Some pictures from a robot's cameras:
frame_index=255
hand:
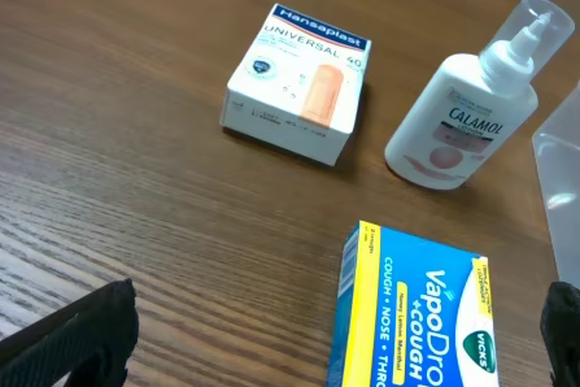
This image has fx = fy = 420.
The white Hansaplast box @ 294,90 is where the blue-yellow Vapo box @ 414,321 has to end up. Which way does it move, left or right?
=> left
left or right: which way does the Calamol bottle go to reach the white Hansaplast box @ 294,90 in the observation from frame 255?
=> left
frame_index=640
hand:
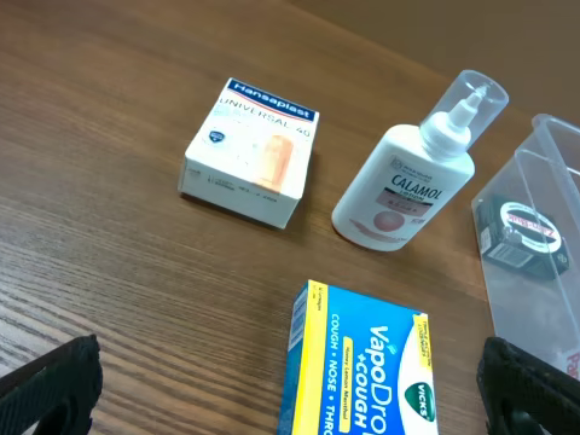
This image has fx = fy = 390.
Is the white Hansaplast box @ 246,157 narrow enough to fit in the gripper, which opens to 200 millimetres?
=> yes
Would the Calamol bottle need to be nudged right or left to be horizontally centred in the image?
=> left
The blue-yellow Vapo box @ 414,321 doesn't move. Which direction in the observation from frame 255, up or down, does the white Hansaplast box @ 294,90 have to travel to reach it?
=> down
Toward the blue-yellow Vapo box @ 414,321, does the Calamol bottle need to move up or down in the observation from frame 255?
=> down
